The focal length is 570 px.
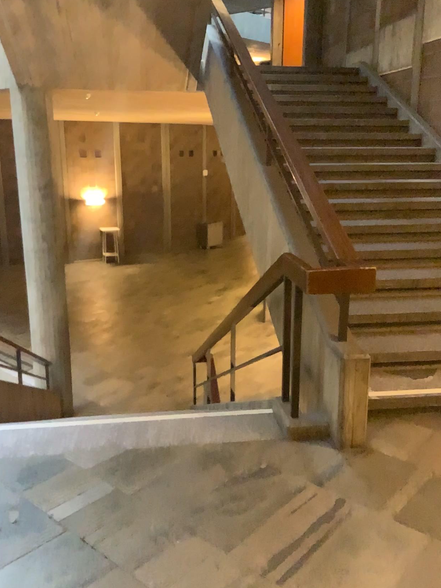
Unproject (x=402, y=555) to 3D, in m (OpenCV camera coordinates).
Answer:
(0.68, 0.98, 2.15)

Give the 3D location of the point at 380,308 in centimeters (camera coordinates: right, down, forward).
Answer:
(107, 10, 383)

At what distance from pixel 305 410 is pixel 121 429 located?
1.02 m

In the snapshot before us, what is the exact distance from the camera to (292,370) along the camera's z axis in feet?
10.6

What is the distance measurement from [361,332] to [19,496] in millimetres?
2284

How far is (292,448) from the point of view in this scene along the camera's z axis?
113 inches

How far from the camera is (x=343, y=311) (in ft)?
10.4

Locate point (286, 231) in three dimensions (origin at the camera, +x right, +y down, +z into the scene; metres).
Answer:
(0.46, -0.43, 3.95)

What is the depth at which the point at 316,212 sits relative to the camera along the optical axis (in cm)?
328

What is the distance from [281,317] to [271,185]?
1.05m

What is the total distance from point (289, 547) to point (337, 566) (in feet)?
0.63

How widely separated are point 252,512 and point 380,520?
20.7 inches

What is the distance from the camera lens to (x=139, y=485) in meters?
2.58

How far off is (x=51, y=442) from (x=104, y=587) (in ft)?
3.54

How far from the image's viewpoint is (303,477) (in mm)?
2644

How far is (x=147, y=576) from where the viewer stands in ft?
6.71

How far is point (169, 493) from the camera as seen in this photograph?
2.52 m

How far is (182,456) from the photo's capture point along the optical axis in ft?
9.24
